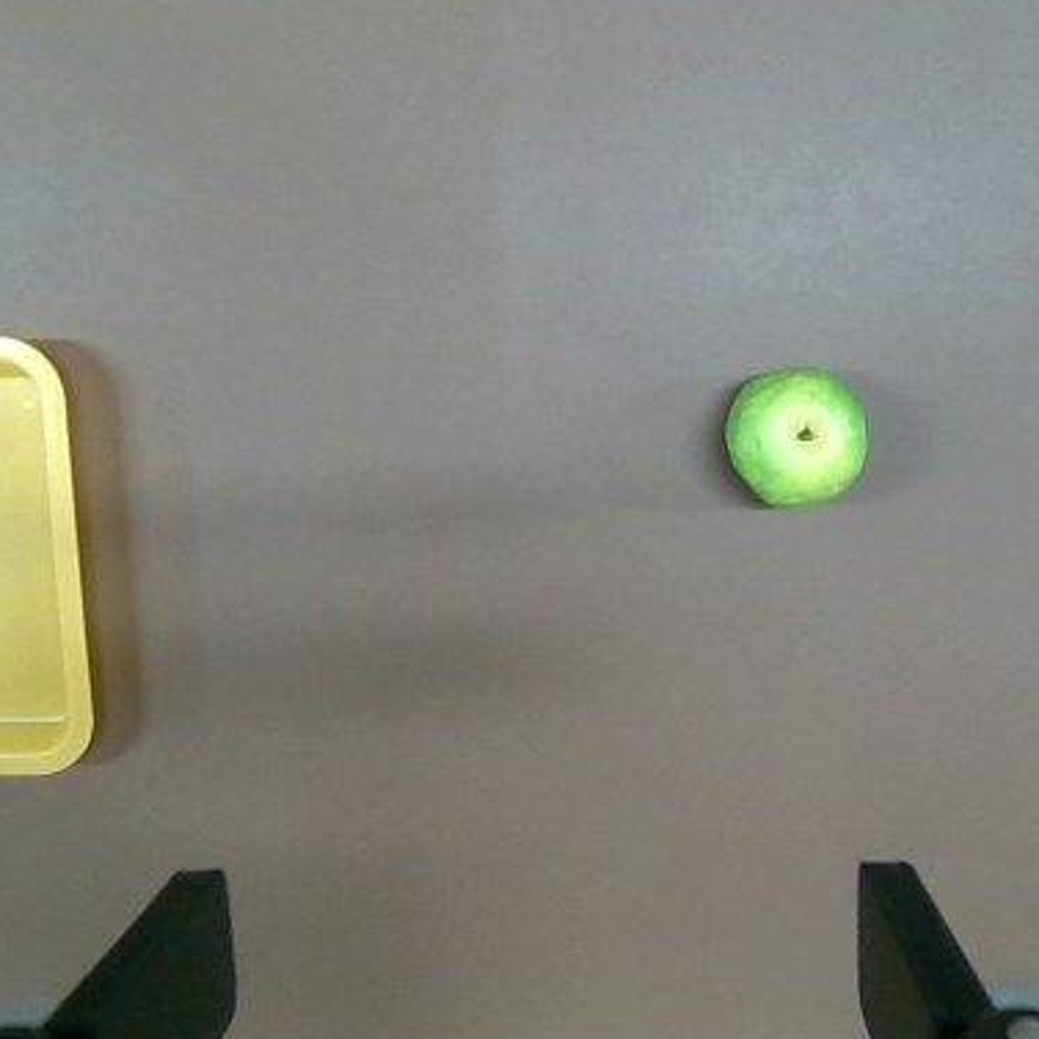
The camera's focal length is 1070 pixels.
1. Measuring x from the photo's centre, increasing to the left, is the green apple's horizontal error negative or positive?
Negative.
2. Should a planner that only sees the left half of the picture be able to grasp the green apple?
No.
